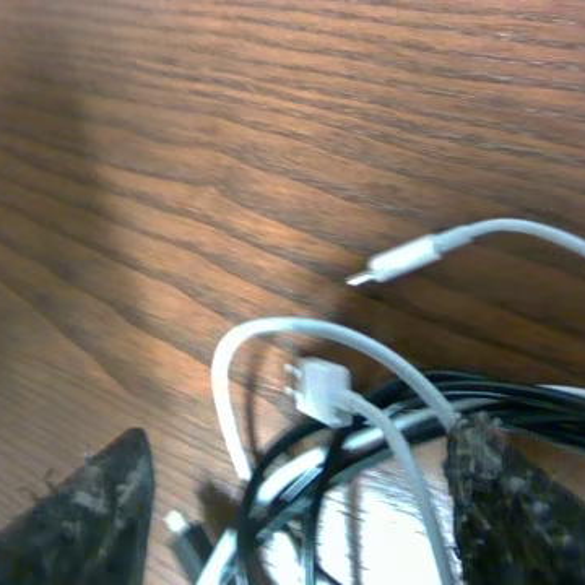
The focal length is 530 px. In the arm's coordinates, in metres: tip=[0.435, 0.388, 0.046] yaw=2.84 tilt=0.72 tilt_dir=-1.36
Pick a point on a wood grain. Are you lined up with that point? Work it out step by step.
Wood grain: pixel (91, 177)
Spot straight below the gripper: (357, 455)
Offset right in the image ≈ -0.094 m
Offset up in the image ≈ 0.089 m
Image right, in the arm's axes = (cos(yaw), sin(yaw)) = (cos(2.84), sin(2.84)) = (-0.955, 0.297)
Image up, in the arm's axes = (-sin(yaw), cos(yaw)) = (-0.297, -0.955)
Move = offset right · image right + offset up · image up = -0.094 · (-0.955, 0.297) + 0.089 · (-0.297, -0.955) = (0.063, -0.113) m
New position = tip + move = (0.435, 0.388) + (0.063, -0.113) = (0.498, 0.275) m
Distance to move = √(0.063² + (-0.113)²) = 0.129 m
Lined up (within 0.02 m)? 0.129 ≥ 0.02, so no
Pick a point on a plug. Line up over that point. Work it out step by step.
Plug: pixel (319, 376)
Spot straight below the gripper: (357, 455)
Offset right in the image ≈ -0.011 m
Offset up in the image ≈ 0.021 m
Image right, in the arm's axes = (cos(yaw), sin(yaw)) = (cos(2.84), sin(2.84)) = (-0.955, 0.297)
Image up, in the arm's axes = (-sin(yaw), cos(yaw)) = (-0.297, -0.955)
Move = offset right · image right + offset up · image up = -0.011 · (-0.955, 0.297) + 0.021 · (-0.297, -0.955) = (0.004, -0.023) m
New position = tip + move = (0.435, 0.388) + (0.004, -0.023) = (0.439, 0.365) m
Distance to move = √(0.004² + (-0.023)²) = 0.023 m
Lined up to begin with (within 0.02 m)? 0.023 ≥ 0.02, so no
